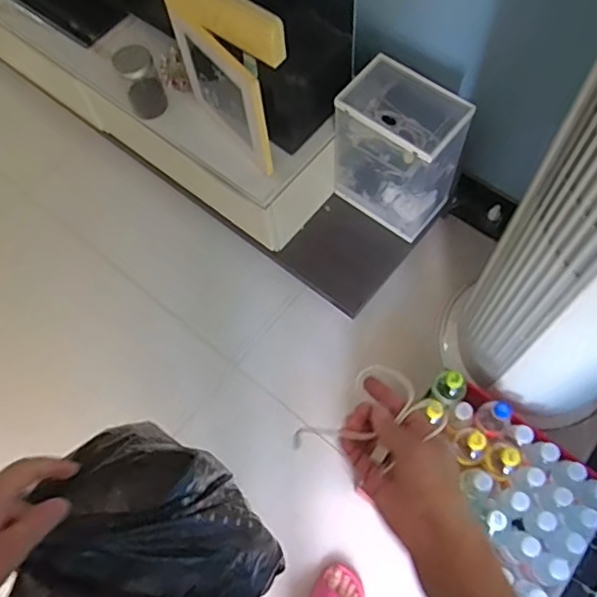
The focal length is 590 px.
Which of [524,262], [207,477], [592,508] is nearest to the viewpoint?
[207,477]

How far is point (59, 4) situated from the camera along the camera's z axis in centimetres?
189.5

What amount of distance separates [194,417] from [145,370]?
0.232 metres

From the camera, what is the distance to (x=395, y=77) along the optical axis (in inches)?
46.44

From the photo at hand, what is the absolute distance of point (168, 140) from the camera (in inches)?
52.00

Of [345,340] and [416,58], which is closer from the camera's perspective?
[416,58]

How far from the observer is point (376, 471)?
47.8cm

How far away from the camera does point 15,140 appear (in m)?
1.826

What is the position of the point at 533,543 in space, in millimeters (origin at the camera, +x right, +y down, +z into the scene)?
(422, 439, 1053)

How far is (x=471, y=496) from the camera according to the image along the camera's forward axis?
3.640 feet

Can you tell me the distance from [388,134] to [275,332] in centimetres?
51.8

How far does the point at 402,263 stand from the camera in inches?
55.20

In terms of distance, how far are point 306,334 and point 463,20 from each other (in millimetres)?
726

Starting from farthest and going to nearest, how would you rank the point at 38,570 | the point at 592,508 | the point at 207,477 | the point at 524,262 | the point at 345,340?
the point at 345,340
the point at 592,508
the point at 524,262
the point at 207,477
the point at 38,570

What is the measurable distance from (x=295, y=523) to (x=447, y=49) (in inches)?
39.83

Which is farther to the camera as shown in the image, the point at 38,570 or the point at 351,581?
the point at 351,581

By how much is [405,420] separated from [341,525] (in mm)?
810

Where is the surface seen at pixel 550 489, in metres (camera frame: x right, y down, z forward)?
(0.478, 0.362, 1.116)

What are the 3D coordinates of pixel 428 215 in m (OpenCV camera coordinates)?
(0.305, -0.194, 1.376)

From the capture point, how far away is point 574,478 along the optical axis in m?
1.105

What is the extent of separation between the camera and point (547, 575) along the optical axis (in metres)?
1.079

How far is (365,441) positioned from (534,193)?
526 mm

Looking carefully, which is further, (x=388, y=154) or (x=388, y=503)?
(x=388, y=154)
